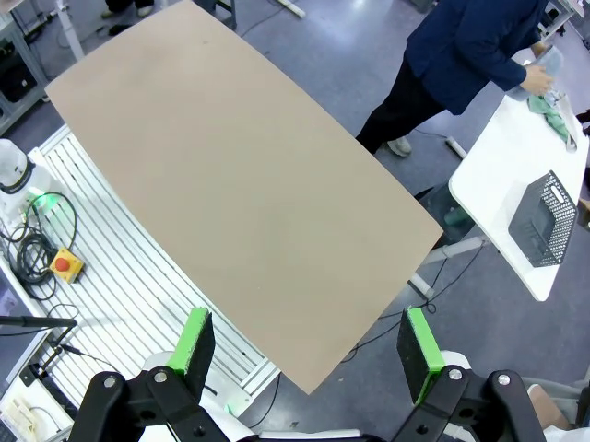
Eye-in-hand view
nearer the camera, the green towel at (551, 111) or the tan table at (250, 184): the tan table
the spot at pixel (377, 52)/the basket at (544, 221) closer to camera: the basket at (544, 221)
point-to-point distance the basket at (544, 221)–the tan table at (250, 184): 43.7 inches
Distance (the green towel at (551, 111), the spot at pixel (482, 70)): 29.8 inches
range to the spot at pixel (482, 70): 33.2 inches
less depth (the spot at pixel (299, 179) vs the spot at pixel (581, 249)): the spot at pixel (299, 179)
